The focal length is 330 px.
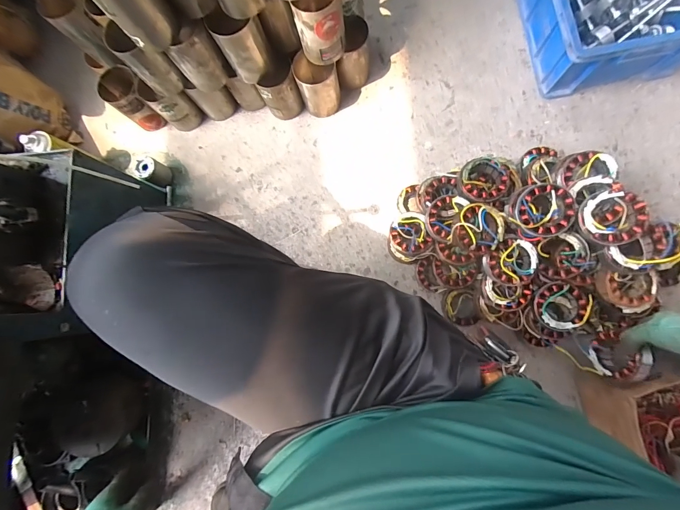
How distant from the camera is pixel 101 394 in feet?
2.211

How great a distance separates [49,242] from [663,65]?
4.130 ft

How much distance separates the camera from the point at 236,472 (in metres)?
0.327

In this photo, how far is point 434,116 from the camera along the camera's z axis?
0.778 metres

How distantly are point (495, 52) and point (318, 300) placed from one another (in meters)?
0.800

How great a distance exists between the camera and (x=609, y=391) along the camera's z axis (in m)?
0.573

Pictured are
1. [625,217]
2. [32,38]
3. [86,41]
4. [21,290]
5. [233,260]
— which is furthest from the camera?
[32,38]

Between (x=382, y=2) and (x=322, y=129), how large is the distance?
36.5cm

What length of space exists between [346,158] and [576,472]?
0.701m

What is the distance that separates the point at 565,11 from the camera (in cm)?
62.8

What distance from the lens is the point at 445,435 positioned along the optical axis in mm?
237

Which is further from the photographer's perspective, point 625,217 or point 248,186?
point 248,186

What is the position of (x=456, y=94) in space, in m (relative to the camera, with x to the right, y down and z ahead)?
(0.278, -0.385, 0.780)

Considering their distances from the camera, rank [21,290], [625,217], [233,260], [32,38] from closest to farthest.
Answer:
[233,260], [625,217], [21,290], [32,38]

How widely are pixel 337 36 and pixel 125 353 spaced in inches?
25.15

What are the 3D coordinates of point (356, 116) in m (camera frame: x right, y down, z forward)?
(0.039, -0.339, 0.798)

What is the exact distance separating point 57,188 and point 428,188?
685mm

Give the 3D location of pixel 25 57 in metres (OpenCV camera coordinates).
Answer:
(-0.814, -0.511, 0.844)

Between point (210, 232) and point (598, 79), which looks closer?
point (210, 232)

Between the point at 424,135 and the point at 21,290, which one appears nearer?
the point at 21,290

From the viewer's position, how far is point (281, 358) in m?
0.293

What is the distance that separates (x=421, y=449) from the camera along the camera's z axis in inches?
9.11

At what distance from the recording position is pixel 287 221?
786mm
